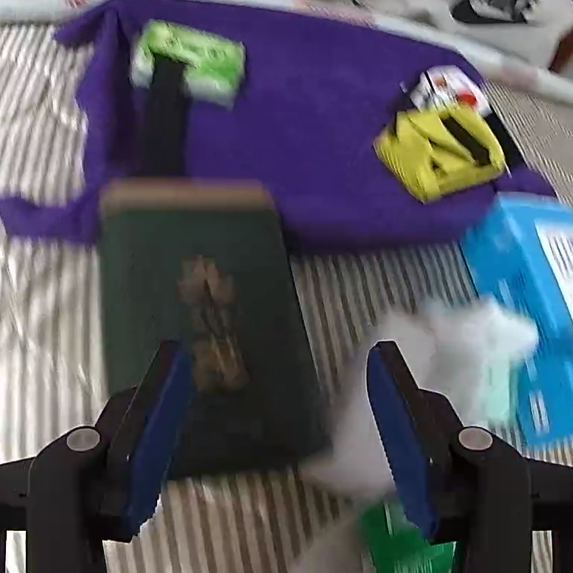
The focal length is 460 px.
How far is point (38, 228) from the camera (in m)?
0.197
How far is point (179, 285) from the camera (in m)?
0.167
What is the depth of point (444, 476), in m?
0.064
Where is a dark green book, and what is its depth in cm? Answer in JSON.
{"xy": [193, 258], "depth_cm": 17.5}
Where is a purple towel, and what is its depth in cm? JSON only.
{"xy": [321, 90], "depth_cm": 35.1}
